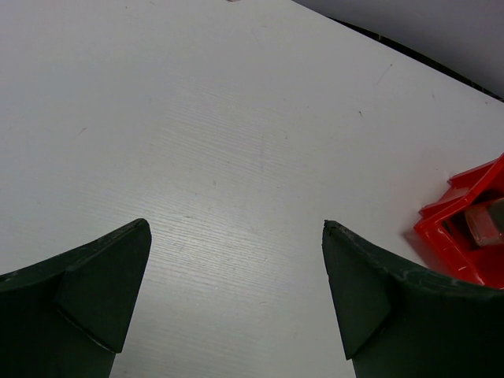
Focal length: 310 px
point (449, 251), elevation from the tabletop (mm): 38
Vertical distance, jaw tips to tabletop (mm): 191
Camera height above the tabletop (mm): 333
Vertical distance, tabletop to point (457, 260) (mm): 38
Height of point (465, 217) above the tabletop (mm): 38
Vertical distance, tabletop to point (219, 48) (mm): 0
